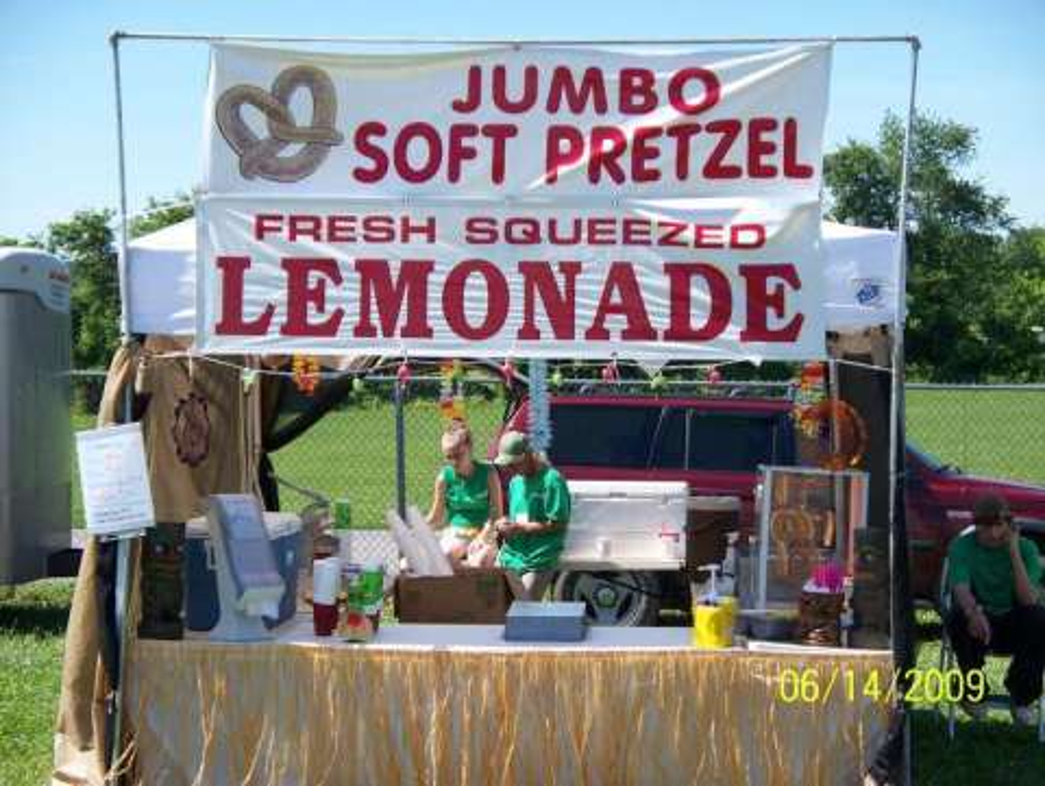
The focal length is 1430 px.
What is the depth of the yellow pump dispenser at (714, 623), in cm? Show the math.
Edges: (719, 597), (719, 649)
Physical size ≈ 21.7 cm
Apparent size = 649 - 597 = 52 px
Depth = focal length * physical size / apparent size = 1430 * 21.7 / 52 = 596.8 cm
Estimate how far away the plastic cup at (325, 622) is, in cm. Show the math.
Edges: (325, 604), (325, 636)
Physical size ≈ 14.1 cm
Apparent size = 636 - 604 = 32 px
Depth = focal length * physical size / apparent size = 1430 * 14.1 / 32 = 630.1 cm
